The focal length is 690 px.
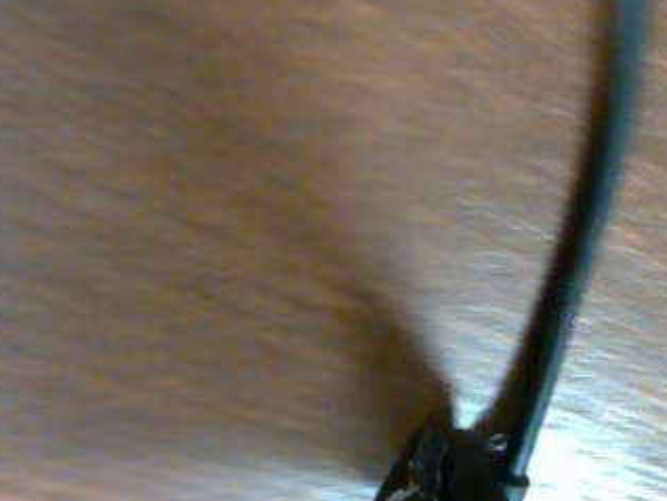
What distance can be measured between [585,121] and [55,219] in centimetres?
6.6

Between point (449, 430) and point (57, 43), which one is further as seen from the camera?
point (449, 430)

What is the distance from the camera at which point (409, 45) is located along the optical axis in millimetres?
81

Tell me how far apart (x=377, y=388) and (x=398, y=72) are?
0.139ft

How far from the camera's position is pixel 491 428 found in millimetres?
100

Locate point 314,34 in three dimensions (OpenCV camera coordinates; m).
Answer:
(-0.002, -0.025, 0.079)

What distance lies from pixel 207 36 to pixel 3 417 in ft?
0.166

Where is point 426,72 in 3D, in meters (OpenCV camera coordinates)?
(0.011, -0.022, 0.082)

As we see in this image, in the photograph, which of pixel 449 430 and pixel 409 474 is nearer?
pixel 409 474

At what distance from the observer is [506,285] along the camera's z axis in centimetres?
9.3

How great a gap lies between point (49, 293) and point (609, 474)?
85 millimetres

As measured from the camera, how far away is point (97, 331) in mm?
87

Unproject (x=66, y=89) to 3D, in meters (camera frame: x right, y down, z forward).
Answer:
(-0.028, -0.017, 0.078)

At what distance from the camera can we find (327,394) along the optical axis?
94 mm

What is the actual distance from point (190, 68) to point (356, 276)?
3.2cm

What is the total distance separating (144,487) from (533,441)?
5.4cm

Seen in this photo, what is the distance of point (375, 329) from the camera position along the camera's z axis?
3.62 inches

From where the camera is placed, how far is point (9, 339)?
0.282 ft

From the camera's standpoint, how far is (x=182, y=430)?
93 millimetres

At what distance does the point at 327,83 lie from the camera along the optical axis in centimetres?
8.1
